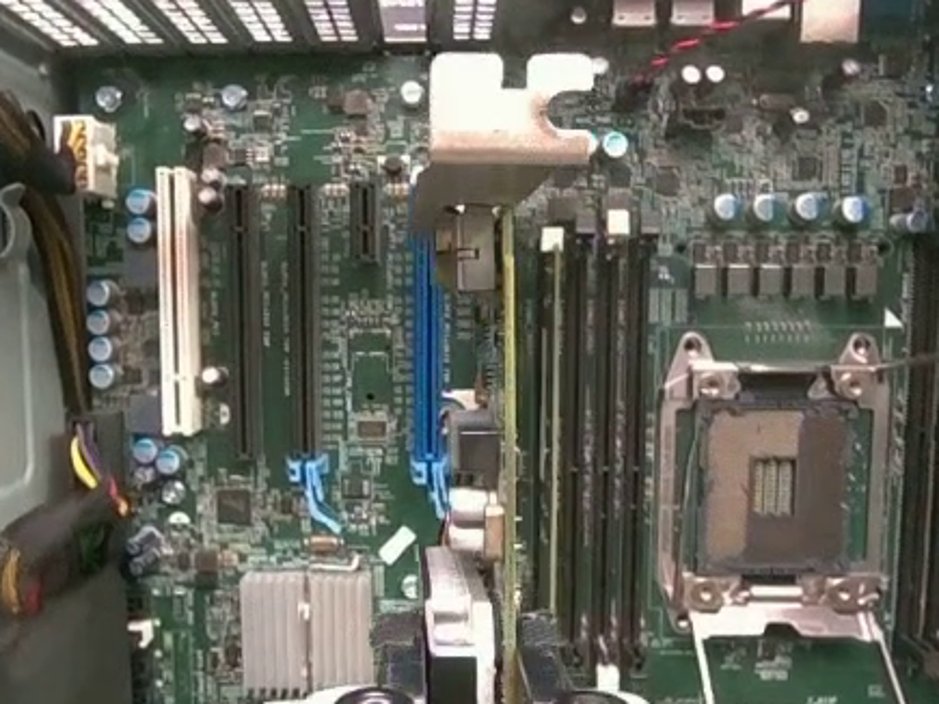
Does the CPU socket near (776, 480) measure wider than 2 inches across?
Yes
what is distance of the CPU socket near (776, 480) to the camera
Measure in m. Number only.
0.284
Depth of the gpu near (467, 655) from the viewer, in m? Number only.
0.128
